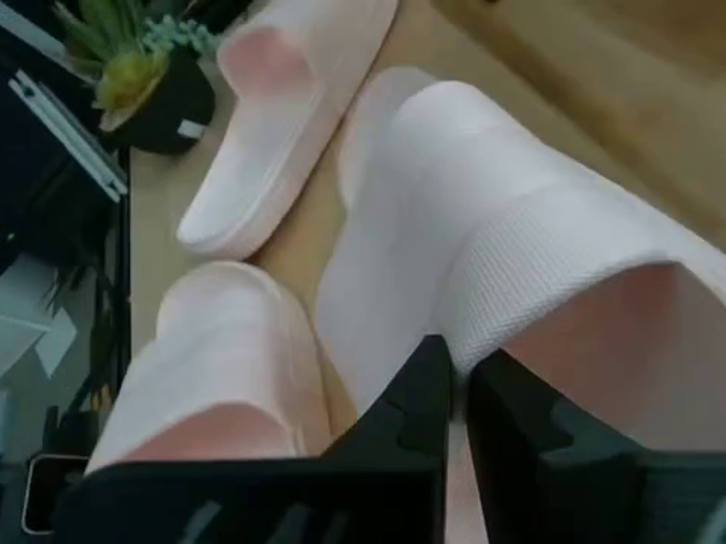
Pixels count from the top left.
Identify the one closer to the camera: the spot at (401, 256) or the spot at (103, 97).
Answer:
spot at (401, 256)
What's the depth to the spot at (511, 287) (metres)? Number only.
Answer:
0.092
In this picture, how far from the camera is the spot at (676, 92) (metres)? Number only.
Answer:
0.185
